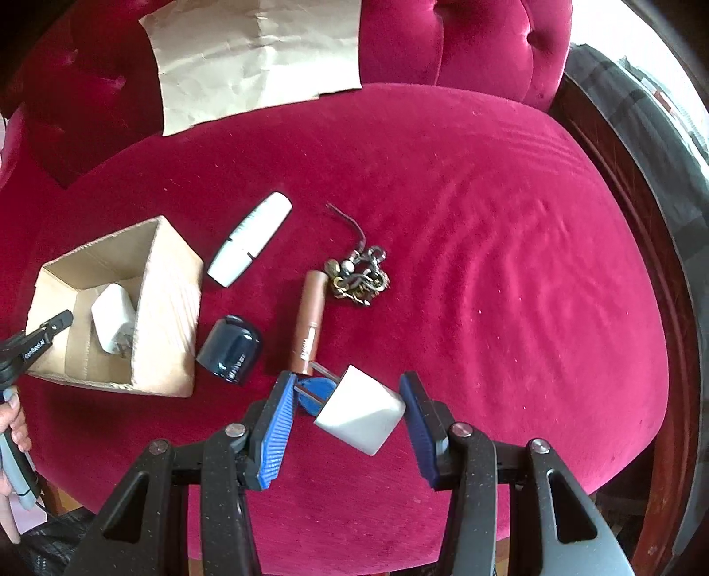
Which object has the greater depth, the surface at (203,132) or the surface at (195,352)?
the surface at (203,132)
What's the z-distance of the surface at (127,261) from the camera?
18.1 cm
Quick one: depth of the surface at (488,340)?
19.3 cm
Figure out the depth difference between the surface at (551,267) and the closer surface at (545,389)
3.6 cm
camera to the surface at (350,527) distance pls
15.0 cm
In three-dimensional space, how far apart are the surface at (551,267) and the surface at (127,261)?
40.0 cm
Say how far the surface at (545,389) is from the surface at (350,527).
19.0 cm
